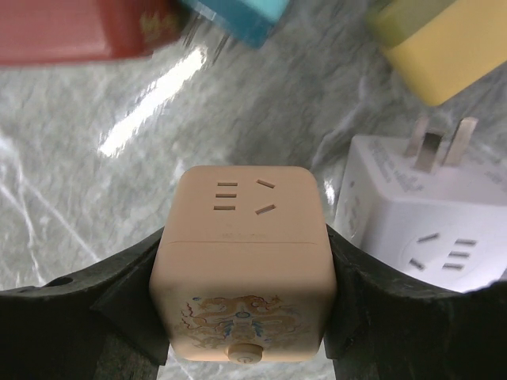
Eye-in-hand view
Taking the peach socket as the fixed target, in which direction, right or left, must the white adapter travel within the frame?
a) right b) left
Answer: b)
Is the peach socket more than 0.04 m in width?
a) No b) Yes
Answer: b)
